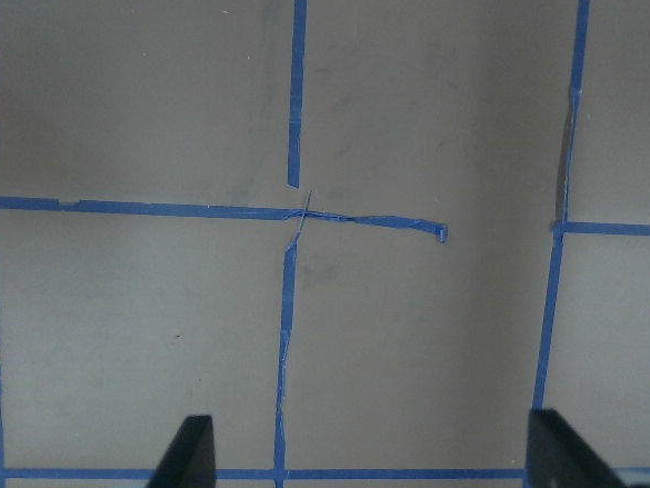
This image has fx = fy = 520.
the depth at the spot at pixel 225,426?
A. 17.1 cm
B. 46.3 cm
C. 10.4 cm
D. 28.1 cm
B.
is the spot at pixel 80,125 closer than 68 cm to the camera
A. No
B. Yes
B.
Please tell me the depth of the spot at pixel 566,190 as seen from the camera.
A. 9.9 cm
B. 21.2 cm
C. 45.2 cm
C.
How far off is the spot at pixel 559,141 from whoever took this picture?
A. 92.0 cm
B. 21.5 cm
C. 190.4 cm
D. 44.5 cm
D.
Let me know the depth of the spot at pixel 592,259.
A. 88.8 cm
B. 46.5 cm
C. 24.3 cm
B.
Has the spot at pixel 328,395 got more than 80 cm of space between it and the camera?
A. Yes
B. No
B.
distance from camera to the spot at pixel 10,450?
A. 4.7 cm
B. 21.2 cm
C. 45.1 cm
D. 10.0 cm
C.
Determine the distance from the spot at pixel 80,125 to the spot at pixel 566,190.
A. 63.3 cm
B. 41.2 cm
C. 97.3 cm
B.
